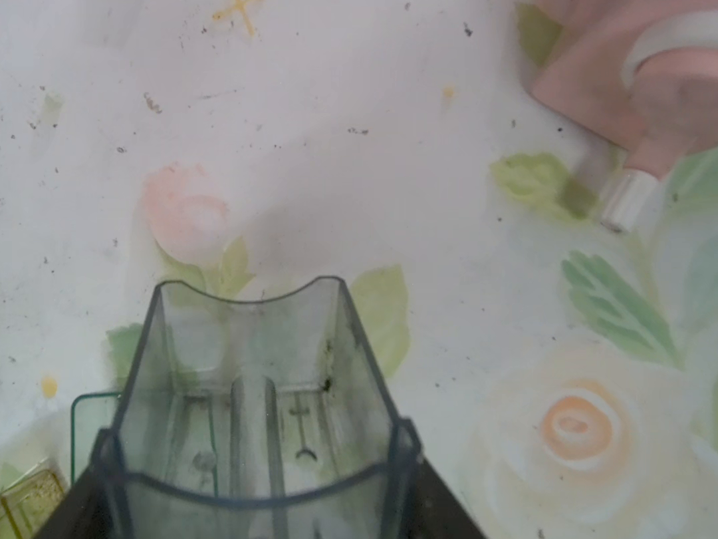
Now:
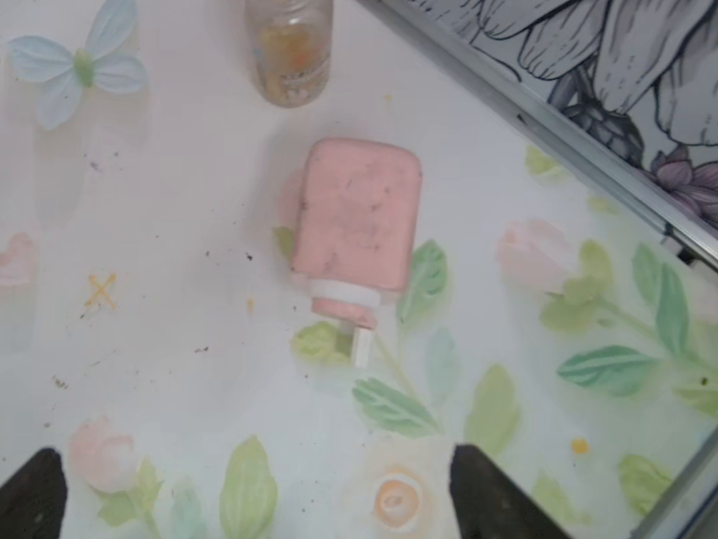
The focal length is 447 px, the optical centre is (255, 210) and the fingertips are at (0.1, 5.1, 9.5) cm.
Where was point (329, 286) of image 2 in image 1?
out of view
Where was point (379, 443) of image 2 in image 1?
[579, 345]
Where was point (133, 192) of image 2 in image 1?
out of view
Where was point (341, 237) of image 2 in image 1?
out of view
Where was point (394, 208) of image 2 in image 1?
out of view
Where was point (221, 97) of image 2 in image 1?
out of view
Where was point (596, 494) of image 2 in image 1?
out of view
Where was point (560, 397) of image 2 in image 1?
out of view
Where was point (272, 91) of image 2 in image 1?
out of view
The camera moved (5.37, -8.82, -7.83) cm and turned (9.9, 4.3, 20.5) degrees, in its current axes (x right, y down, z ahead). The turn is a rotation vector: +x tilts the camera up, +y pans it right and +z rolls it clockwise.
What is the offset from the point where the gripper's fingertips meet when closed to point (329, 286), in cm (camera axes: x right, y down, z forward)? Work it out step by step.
Match in image 1: out of view, so can't triangulate
Depth ~ 19.8 cm
Right of the camera ~ 3.3 cm
Down from the camera ~ 3.1 cm
Offset = (right, down, depth) - fingertips = (3.3, 3.1, 19.8) - (0.1, 5.1, 9.5) = (3.2, -2.0, 10.3) cm
If I closed now, would that point be between the fingertips? no
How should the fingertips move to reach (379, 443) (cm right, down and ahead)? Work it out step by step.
Match in image 1: (579, 345)
Lens distortion: small
Corrected for the turn = (579, 345) rotated by (-9.9, -4.3, -20.5) degrees = (583, 304)
Shift in x = 583 - 379 = 204 px
Pixels from centre = 583 - 255 = 328 px
Depth = (focal length * move right - pixels from centre * move ahead) / shift = (447 * 5.37 - 328 * (-7.83)) / 204 = (2400.39 - (-2568.24)) / 204 = 4968.63 / 204 = 24.4 cm
Right of the camera ~ 6.8 cm
Down from the camera ~ 11.8 cm
Offset = (right, down, depth) - fingertips = (6.8, 11.8, 24.4) - (0.1, 5.1, 9.5) = (6.7, 6.7, 14.9) cm
If I closed now, would that point be between the fingertips? no
